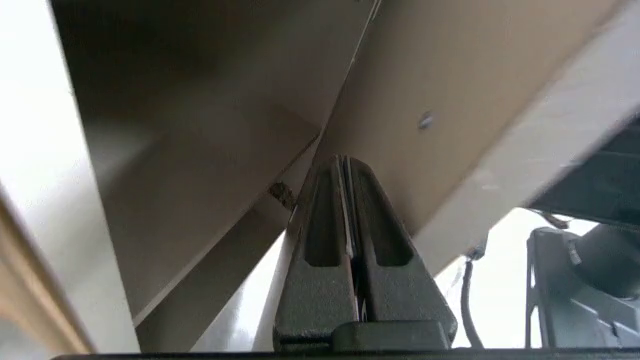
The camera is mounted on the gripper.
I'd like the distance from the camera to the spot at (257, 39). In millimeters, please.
about 456 millimeters
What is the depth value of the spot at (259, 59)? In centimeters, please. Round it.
about 47 centimeters
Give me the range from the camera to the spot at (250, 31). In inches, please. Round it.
about 18 inches
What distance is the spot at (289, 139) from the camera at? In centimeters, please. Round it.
about 44 centimeters
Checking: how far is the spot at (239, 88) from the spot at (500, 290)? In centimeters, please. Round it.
about 94 centimeters
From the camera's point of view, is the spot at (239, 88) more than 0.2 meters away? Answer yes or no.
yes
